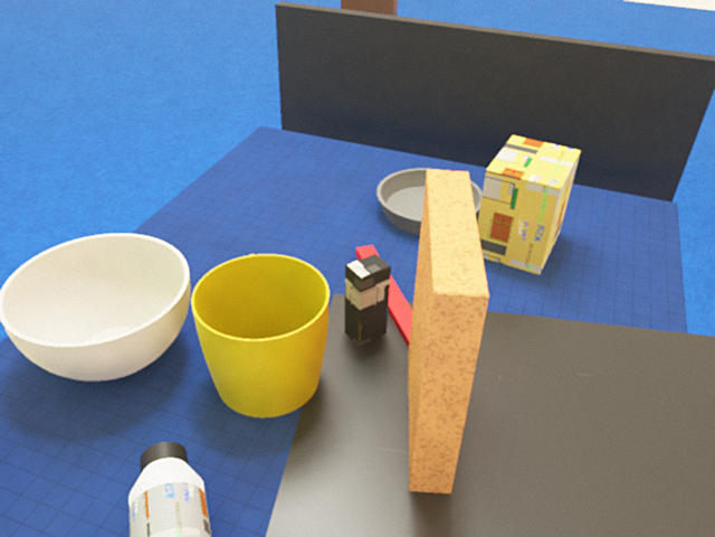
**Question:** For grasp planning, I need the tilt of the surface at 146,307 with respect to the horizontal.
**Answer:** 47°

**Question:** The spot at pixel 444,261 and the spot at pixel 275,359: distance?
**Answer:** 15.0 cm

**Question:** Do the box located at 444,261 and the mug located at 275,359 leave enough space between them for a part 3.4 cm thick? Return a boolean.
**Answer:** true

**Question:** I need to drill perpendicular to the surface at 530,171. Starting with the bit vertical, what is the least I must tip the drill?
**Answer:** 0°

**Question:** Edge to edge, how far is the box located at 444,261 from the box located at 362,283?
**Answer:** 2.9 cm

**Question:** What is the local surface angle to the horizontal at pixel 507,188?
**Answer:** 90°

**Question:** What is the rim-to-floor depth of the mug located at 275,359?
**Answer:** 8.0 cm

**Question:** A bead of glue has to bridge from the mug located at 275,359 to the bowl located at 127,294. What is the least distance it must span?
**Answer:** 1.5 cm

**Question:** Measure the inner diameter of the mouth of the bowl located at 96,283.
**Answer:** 13.3 cm

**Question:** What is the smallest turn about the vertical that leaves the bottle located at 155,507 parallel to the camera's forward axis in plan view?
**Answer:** 19°

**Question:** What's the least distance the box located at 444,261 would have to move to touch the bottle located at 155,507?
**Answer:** 13.2 cm

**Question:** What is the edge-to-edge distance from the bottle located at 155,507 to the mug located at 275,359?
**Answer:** 5.4 cm

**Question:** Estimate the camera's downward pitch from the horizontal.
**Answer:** 37°

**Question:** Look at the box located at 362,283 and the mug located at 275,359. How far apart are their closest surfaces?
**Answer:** 3.2 cm

